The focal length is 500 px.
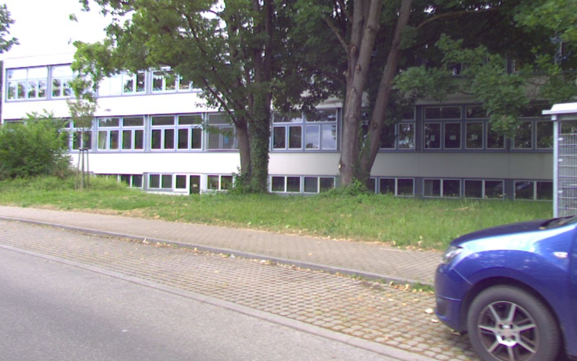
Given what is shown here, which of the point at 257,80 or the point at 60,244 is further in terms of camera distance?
the point at 257,80

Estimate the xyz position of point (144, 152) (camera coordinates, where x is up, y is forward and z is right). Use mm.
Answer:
(1876, 35041, -9716)

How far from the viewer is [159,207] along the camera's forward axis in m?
15.6

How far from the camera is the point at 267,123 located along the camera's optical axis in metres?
20.1

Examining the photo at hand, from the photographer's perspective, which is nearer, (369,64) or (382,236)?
(382,236)

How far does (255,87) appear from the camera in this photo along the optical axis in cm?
1971

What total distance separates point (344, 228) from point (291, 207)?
13.4ft

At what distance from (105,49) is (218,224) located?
1055 cm

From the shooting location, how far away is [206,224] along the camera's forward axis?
40.0 ft

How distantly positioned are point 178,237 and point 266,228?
1849 mm

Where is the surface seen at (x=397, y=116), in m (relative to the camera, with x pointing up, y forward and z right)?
(2.37, 18.73, 4.18)

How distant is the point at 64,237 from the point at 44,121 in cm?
2406

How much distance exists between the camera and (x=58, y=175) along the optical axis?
87.5 ft

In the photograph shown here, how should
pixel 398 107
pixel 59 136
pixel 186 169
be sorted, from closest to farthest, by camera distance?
1. pixel 398 107
2. pixel 59 136
3. pixel 186 169

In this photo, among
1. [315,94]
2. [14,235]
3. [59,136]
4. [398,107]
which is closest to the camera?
[14,235]

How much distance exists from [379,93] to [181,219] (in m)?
9.02

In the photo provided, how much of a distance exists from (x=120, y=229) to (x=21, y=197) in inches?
490

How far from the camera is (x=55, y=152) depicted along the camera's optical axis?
28340 mm

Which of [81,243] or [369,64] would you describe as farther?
[369,64]

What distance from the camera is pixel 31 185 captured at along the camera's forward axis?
2441cm

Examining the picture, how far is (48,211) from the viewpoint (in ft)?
57.2

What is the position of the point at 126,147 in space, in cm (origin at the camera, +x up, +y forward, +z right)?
(243, 3925, -1228)

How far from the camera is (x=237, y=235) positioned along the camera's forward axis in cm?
1046
